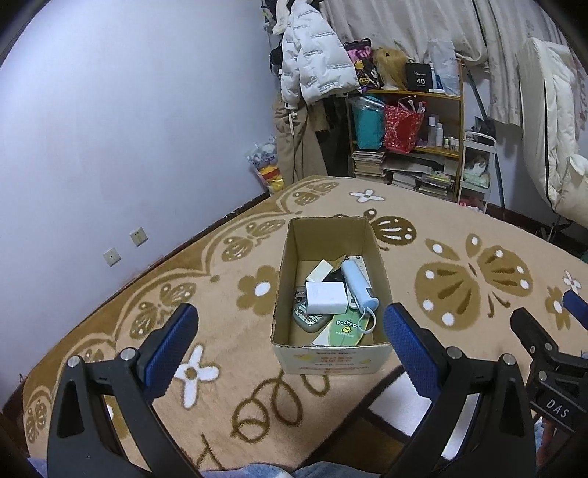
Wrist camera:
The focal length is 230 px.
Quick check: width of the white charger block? Something like 6.2 centimetres.
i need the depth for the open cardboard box Roughly 23.1 centimetres.
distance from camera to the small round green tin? 33.2 centimetres or so.
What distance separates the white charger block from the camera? The white charger block sits about 32.8 centimetres away.
